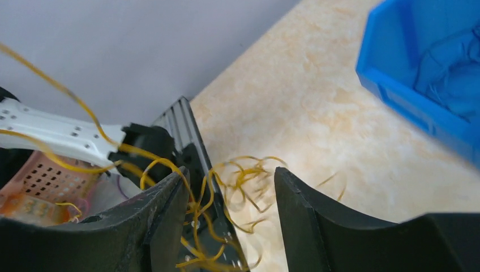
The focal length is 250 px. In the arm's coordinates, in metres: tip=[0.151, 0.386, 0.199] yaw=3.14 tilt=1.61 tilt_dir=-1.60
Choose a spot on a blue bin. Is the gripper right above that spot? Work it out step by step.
Blue bin: pixel (419, 65)
Going straight down, the gripper lands at: (331, 254)
Gap right in the image ~ 0.172 m
Gap up in the image ~ 0.187 m
Image right, in the arm's axes = (cos(yaw), sin(yaw)) = (cos(3.14), sin(3.14)) = (-1.000, 0.002)
Image up, in the arm's axes = (-sin(yaw), cos(yaw)) = (-0.002, -1.000)
Move = gap right * image right + gap up * image up = 0.172 * (-1.000, 0.002) + 0.187 * (-0.002, -1.000) = (-0.172, -0.187) m
Goal = tip + move = (0.151, 0.386) + (-0.172, -0.187) = (-0.021, 0.199) m
Length of the move = sqrt((-0.172)**2 + (-0.187)**2) = 0.254 m
Lined up (within 0.02 m)? 0.254 >= 0.02, so no
